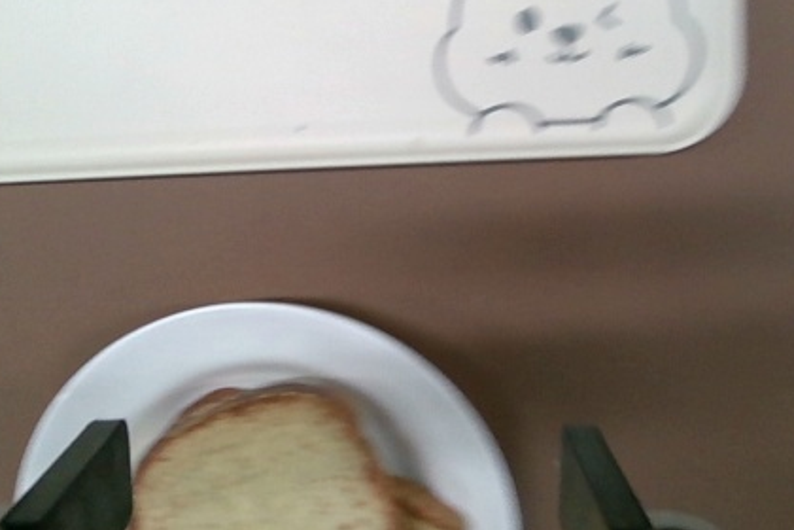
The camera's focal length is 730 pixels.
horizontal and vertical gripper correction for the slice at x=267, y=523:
4.6 cm to the left; 10.8 cm down
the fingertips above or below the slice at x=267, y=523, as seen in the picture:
above
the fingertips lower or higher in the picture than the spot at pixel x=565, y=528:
higher
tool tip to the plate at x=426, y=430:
16.8 cm
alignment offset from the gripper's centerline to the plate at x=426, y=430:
2.4 cm to the right; 7.0 cm down
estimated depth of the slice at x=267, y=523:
31.7 cm
